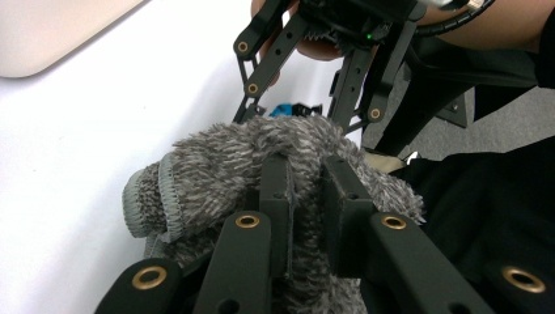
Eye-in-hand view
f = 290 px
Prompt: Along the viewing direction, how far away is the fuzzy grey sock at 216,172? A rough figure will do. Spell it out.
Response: nine centimetres

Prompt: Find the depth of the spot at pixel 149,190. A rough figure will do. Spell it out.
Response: nine centimetres

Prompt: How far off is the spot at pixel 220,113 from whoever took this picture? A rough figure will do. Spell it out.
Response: thirty centimetres

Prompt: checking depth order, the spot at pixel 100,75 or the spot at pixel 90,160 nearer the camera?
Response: the spot at pixel 90,160

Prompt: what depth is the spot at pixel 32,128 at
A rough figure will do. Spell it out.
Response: twenty-four centimetres

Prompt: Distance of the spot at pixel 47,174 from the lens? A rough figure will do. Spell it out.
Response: twenty-three centimetres

